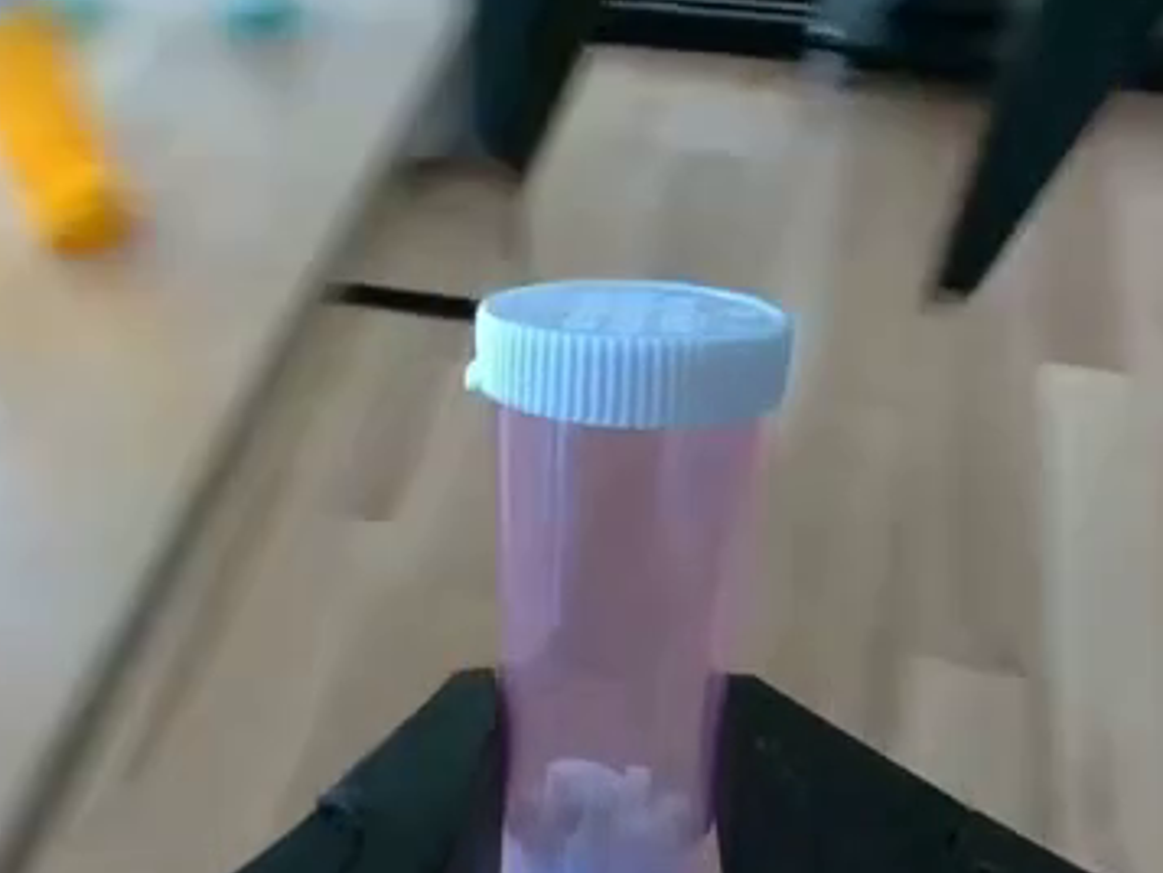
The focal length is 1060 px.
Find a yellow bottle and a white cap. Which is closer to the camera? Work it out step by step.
Yellow bottle: at (11, 17), depth ≈ 19.9 cm
White cap: at (604, 353), depth ≈ 8.1 cm
Compare the depths: 8.1 < 19.9
Closer to the camera: white cap
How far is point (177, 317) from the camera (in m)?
0.223
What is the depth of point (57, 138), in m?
0.223
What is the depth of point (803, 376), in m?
0.408
